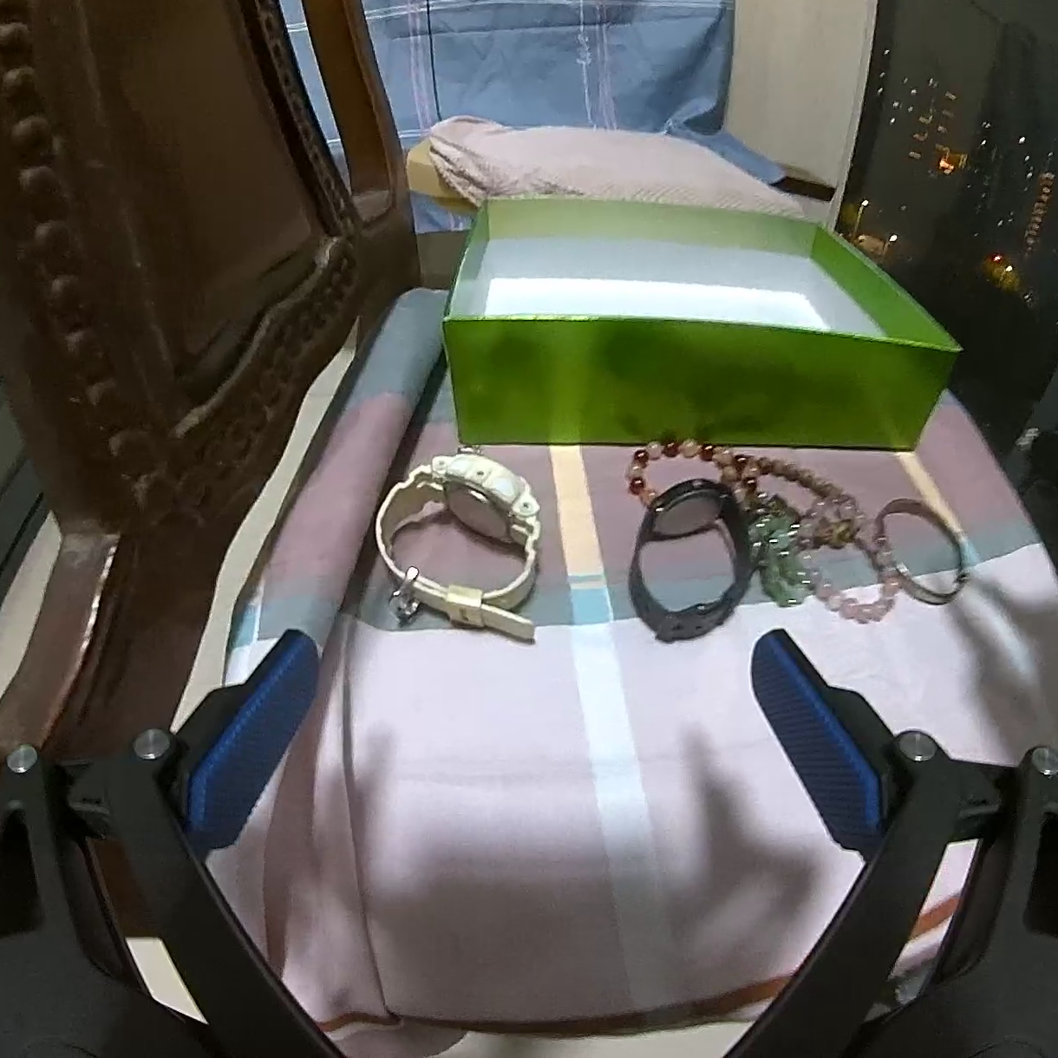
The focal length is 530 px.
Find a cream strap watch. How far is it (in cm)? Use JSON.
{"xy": [491, 499], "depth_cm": 19.8}
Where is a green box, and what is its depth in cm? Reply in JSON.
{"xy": [564, 347], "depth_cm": 22.8}
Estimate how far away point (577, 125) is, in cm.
84.5
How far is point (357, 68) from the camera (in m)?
0.233
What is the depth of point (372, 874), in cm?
12.7
